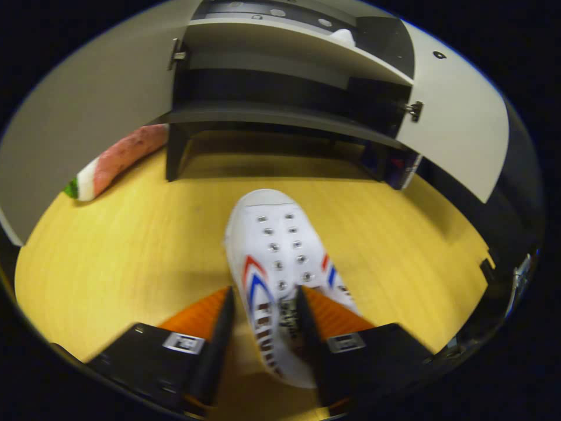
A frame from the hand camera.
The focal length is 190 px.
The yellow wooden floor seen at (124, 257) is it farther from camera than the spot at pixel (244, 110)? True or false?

false

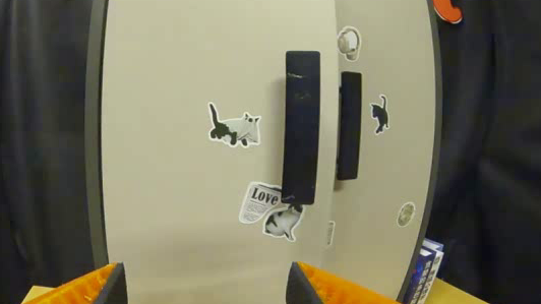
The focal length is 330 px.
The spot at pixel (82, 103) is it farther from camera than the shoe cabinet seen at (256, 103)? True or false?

true

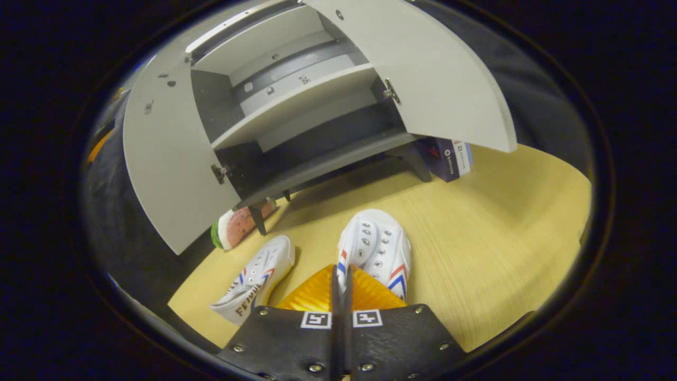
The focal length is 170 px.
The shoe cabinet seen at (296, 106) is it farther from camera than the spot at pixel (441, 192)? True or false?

true

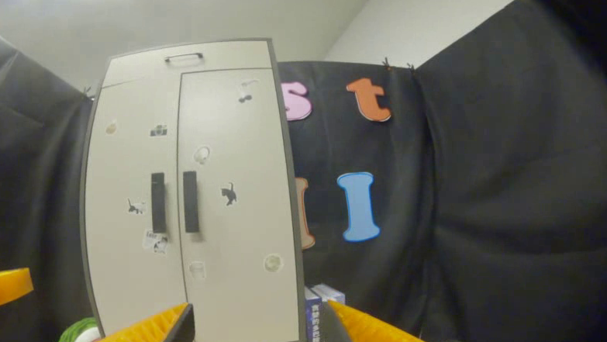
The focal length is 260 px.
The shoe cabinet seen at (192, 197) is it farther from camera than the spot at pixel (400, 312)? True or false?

false

